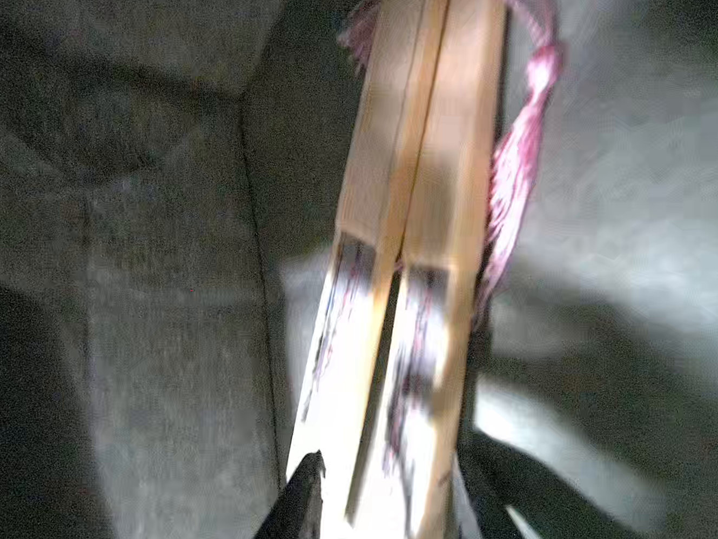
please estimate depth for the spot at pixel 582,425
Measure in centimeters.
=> 6.8 centimeters
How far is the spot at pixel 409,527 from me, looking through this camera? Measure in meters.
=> 0.089 meters
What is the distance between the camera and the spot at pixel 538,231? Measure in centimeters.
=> 7.8 centimeters
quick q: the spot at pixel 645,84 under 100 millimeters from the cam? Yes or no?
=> yes
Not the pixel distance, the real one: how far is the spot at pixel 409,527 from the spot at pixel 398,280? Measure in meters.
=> 0.057 meters
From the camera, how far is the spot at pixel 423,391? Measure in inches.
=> 3.5 inches
